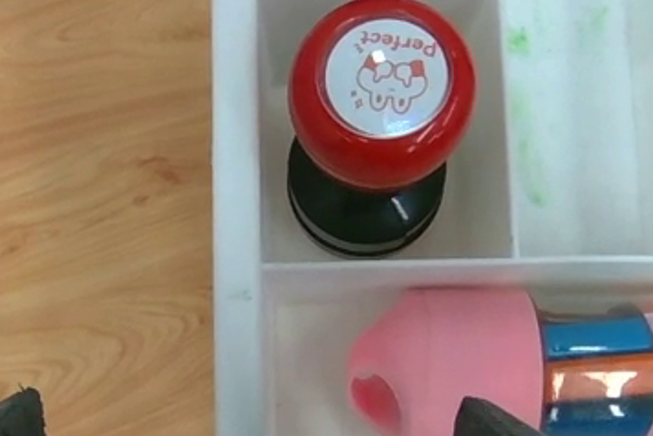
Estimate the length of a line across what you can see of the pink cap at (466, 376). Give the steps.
Physical size ≈ 4.3 cm
Edge pixels: (350, 376), (542, 376)
Apparent size = 542 − 350 = 192 px
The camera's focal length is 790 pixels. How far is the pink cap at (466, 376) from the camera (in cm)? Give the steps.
Distance = focal length × physical size / apparent size = 790 × 4.3 / 192 = 17.7 cm
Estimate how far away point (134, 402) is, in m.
0.420
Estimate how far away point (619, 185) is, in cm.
21.5
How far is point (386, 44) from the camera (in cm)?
14.6
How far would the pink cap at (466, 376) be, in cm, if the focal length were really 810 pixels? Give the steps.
Distance = focal length × physical size / apparent size = 810 × 4.3 / 192 = 18.1 cm
